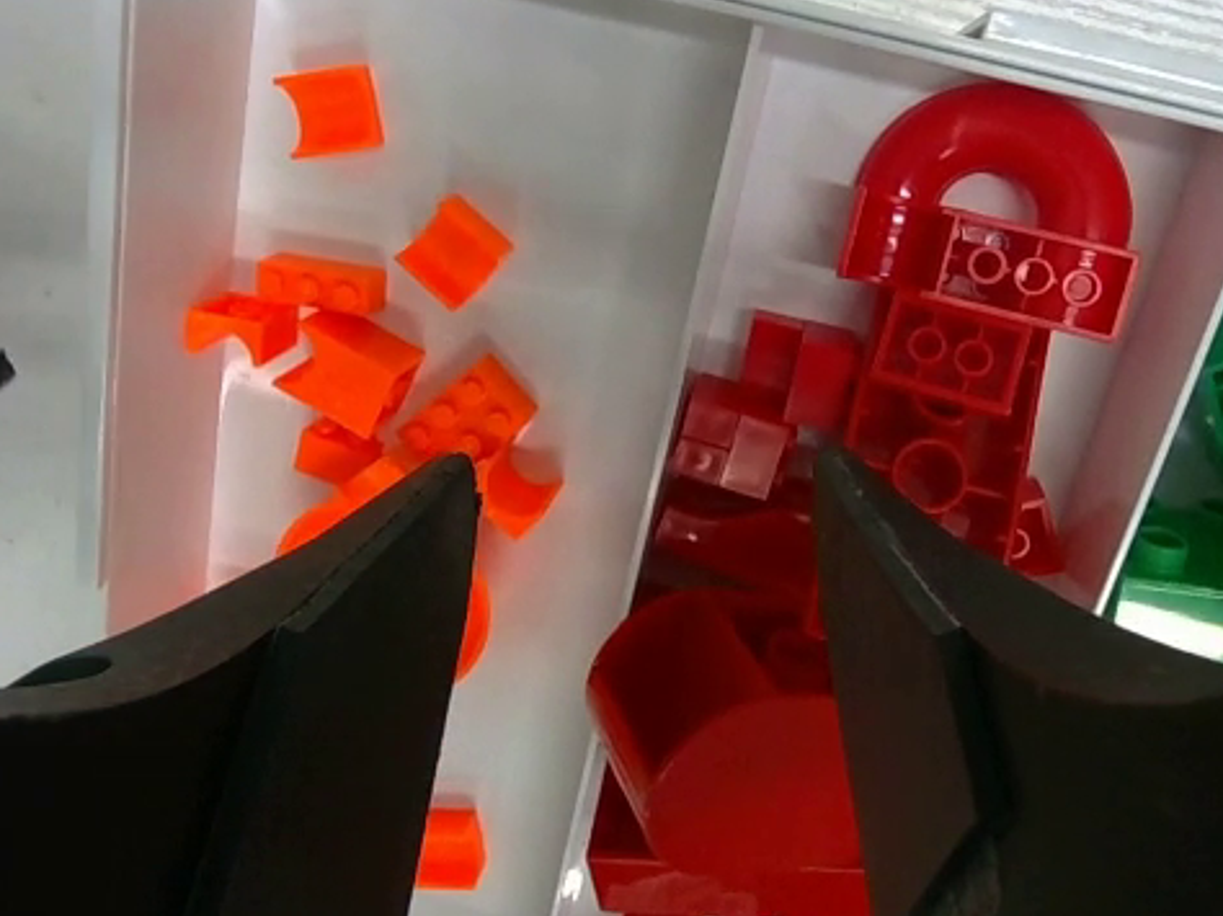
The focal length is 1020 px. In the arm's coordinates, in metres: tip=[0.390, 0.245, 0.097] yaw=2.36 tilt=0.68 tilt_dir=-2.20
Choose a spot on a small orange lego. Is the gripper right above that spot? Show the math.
Small orange lego: pixel (339, 107)
Spot straight below the gripper: (677, 400)
Gap right in the picture ≈ -0.066 m
Gap up in the picture ≈ 0.054 m
Picture right, in the arm's axes = (cos(yaw), sin(yaw)) = (cos(2.36), sin(2.36)) = (-0.710, 0.704)
Picture up, in the arm's axes = (-sin(yaw), cos(yaw)) = (-0.704, -0.710)
Move = gap right · picture right + gap up · picture up = -0.066 · (-0.710, 0.704) + 0.054 · (-0.704, -0.710) = (0.009, -0.085) m
Target = tip + move = (0.390, 0.245) + (0.009, -0.085) = (0.399, 0.160) m
Length of the move = √(0.009² + (-0.085)²) = 0.085 m
Lined up (within 0.02 m)? 0.085 ≥ 0.02, so no
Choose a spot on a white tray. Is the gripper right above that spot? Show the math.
White tray: pixel (664, 140)
Spot straight below the gripper: (677, 400)
Gap right in the picture ≈ -0.004 m
Gap up in the picture ≈ 0.047 m
Picture right, in the arm's axes = (cos(yaw), sin(yaw)) = (cos(2.36), sin(2.36)) = (-0.710, 0.704)
Picture up, in the arm's axes = (-sin(yaw), cos(yaw)) = (-0.704, -0.710)
Move = gap right · picture right + gap up · picture up = -0.004 · (-0.710, 0.704) + 0.047 · (-0.704, -0.710) = (-0.030, -0.036) m
Target = tip + move = (0.390, 0.245) + (-0.030, -0.036) = (0.360, 0.209) m
Length of the move = √((-0.030)² + (-0.036)²) = 0.047 m
Lined up (within 0.02 m)? 0.047 ≥ 0.02, so no
